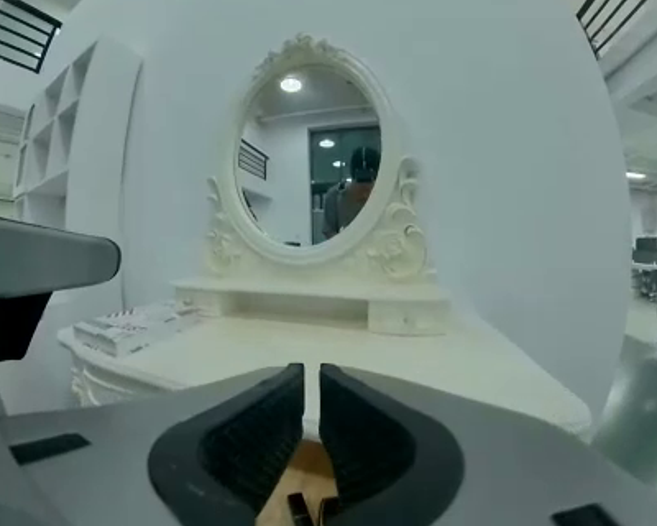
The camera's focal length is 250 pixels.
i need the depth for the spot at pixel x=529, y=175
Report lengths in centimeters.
55.2
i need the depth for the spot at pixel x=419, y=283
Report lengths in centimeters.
61.4
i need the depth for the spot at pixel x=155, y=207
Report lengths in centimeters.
80.4
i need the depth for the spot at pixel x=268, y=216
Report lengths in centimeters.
73.8
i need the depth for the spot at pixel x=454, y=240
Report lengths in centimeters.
61.0
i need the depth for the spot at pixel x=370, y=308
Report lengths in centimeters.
54.1
